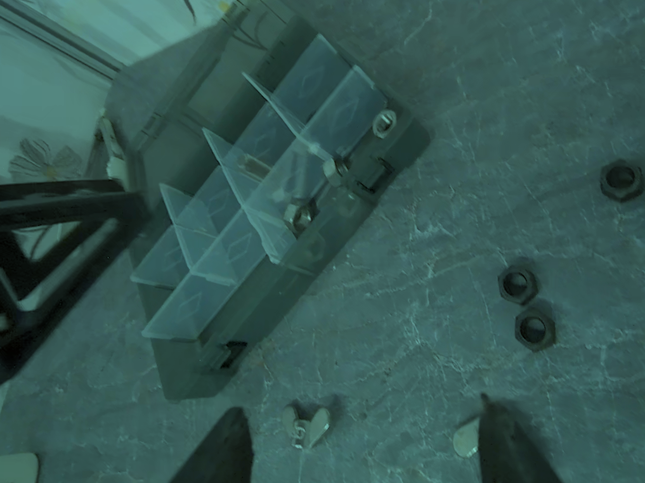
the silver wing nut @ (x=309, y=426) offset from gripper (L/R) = 36 mm to the left
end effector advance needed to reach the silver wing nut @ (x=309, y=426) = 143 mm
